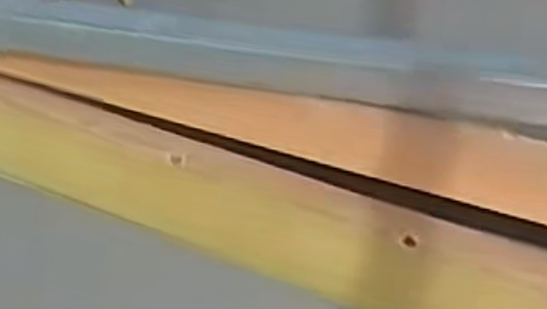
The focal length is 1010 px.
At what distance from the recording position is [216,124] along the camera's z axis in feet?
1.018

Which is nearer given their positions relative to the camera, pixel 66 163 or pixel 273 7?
pixel 66 163

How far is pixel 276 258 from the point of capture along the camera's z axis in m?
0.292

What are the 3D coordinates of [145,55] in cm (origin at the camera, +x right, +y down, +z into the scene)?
(-4.0, -3.1, 31.4)

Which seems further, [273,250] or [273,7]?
[273,7]

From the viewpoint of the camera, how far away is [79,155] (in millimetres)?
315

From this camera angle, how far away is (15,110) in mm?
324

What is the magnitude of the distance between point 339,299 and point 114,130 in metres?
0.088

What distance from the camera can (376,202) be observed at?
0.293 m

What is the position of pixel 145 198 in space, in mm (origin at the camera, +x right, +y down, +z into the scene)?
(-39, 13, 306)

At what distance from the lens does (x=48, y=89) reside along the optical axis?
0.324 m

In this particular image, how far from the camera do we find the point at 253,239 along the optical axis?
0.296m

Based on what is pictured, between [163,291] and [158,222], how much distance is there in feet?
0.073

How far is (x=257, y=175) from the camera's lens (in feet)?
0.997

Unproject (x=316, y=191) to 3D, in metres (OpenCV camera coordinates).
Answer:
(0.012, 0.011, 0.299)

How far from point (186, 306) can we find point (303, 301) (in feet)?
0.108

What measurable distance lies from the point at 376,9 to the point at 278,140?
9.8cm

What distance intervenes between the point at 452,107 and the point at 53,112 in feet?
0.408

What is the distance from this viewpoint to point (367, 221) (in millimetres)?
292
